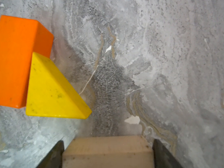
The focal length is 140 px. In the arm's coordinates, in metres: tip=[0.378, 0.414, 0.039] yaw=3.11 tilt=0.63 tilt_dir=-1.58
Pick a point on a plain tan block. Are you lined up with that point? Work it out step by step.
Plain tan block: pixel (107, 163)
Where the gripper would land if lowered straight down: (110, 148)
Offset right in the picture ≈ -0.001 m
Offset up in the picture ≈ -0.001 m
Picture right, in the arm's axes = (cos(yaw), sin(yaw)) = (cos(3.11), sin(3.11)) = (-1.000, 0.032)
Picture up, in the arm's axes = (-sin(yaw), cos(yaw)) = (-0.032, -1.000)
Move = offset right · picture right + offset up · picture up = -0.001 · (-1.000, 0.032) + (-0.001) · (-0.032, -1.000) = (0.001, 0.001) m
New position = tip + move = (0.378, 0.414) + (0.001, 0.001) = (0.379, 0.415) m
Distance to move = √(0.001² + 0.001²) = 0.001 m
Lined up (within 0.02 m)? 0.001 < 0.02, so yes
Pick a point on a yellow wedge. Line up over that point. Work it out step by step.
Yellow wedge: pixel (51, 90)
Where the gripper would land if lowered straight down: (110, 148)
Offset right in the picture ≈ -0.040 m
Offset up in the picture ≈ 0.037 m
Picture right, in the arm's axes = (cos(yaw), sin(yaw)) = (cos(3.11), sin(3.11)) = (-1.000, 0.032)
Picture up, in the arm's axes = (-sin(yaw), cos(yaw)) = (-0.032, -1.000)
Move = offset right · picture right + offset up · picture up = -0.040 · (-1.000, 0.032) + 0.037 · (-0.032, -1.000) = (0.039, -0.038) m
New position = tip + move = (0.378, 0.414) + (0.039, -0.038) = (0.417, 0.376) m
Distance to move = √(0.039² + (-0.038)²) = 0.054 m
Lined up before the move (within 0.02 m)? 0.054 ≥ 0.02, so no
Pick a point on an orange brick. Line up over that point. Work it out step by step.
Orange brick: pixel (11, 62)
Where the gripper would land if lowered straight down: (110, 148)
Offset right in the picture ≈ -0.069 m
Offset up in the picture ≈ 0.055 m
Picture right, in the arm's axes = (cos(yaw), sin(yaw)) = (cos(3.11), sin(3.11)) = (-1.000, 0.032)
Picture up, in the arm's axes = (-sin(yaw), cos(yaw)) = (-0.032, -1.000)
Move = offset right · picture right + offset up · picture up = -0.069 · (-1.000, 0.032) + 0.055 · (-0.032, -1.000) = (0.067, -0.057) m
New position = tip + move = (0.378, 0.414) + (0.067, -0.057) = (0.445, 0.357) m
Distance to move = √(0.067² + (-0.057)²) = 0.088 m
Lined up before the move (within 0.02 m)? 0.088 ≥ 0.02, so no
